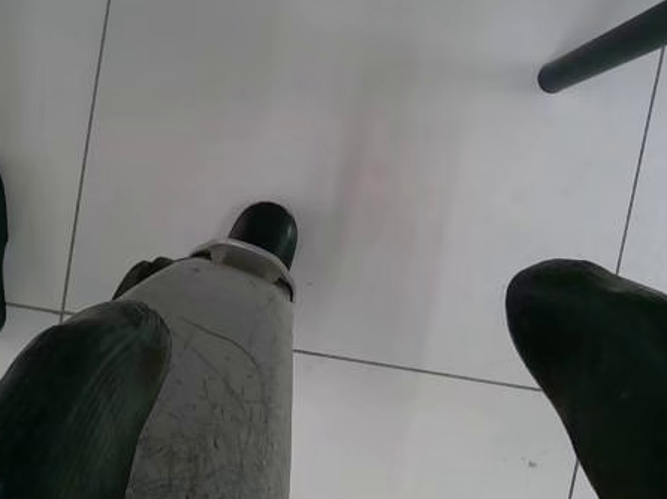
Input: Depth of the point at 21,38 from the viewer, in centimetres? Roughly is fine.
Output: 57 centimetres
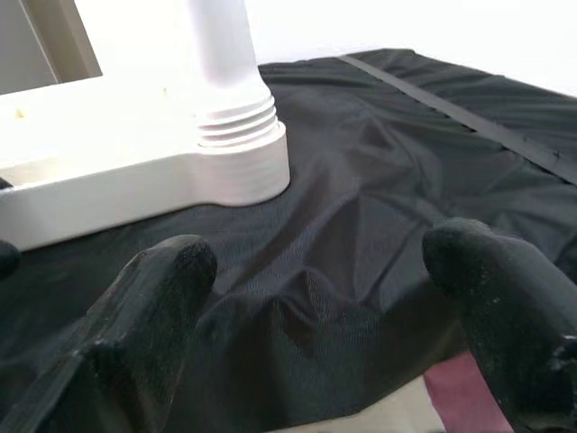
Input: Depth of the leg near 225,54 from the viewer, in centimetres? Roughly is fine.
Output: 17 centimetres
